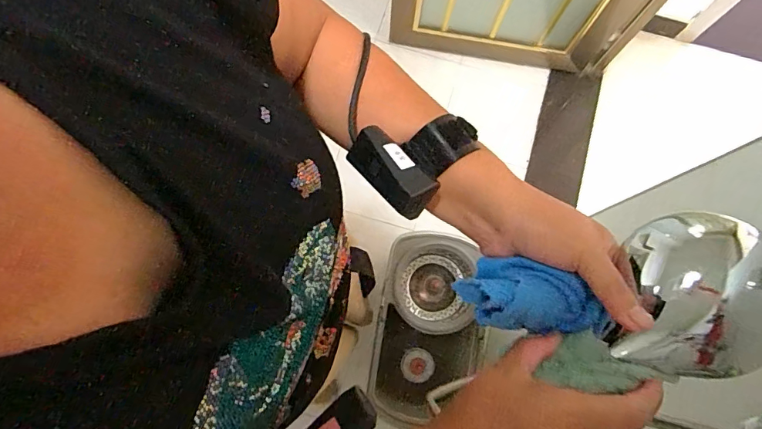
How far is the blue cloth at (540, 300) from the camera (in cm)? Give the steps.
Edge pixels: (452, 285), (603, 306)
Real size ~ 10.8 cm
Size in pixels = sqrt((603 - 452)**2 + (306 - 285)**2) = 152 px
Focal length ~ 450 px
Depth = focal length * real size / size in pixels = 450 * 10.8 / 152 = 32.0 cm
